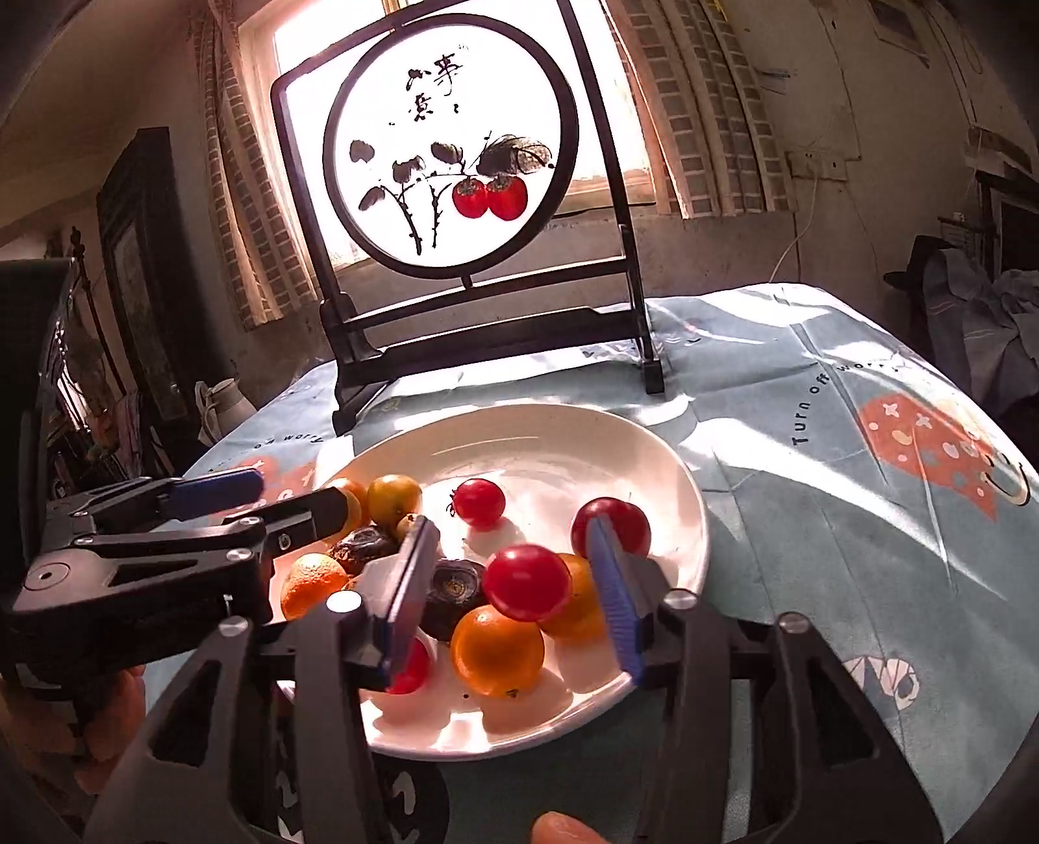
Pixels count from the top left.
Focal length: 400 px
1. open gripper how much for the small glossy red fruit at pixel (478, 502), in cm? Return JSON.
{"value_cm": 3.1}
2. The dark wrinkled fruit at pixel (456, 587) or the bright red tomato at pixel (525, 578), farther from camera? Return JSON.
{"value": "dark wrinkled fruit"}
